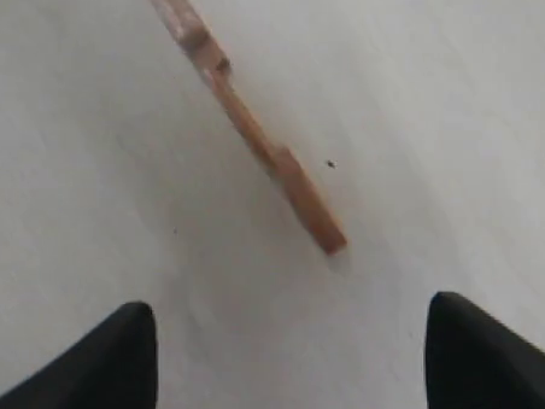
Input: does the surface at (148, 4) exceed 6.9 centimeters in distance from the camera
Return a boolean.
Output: true
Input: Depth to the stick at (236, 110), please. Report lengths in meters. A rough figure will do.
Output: 0.16 meters
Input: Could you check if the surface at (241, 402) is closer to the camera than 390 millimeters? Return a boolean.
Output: true
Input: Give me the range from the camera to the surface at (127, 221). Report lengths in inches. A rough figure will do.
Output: 6 inches
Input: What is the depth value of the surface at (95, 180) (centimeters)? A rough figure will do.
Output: 16 centimeters
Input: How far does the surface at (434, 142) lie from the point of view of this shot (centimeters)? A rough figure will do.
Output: 16 centimeters
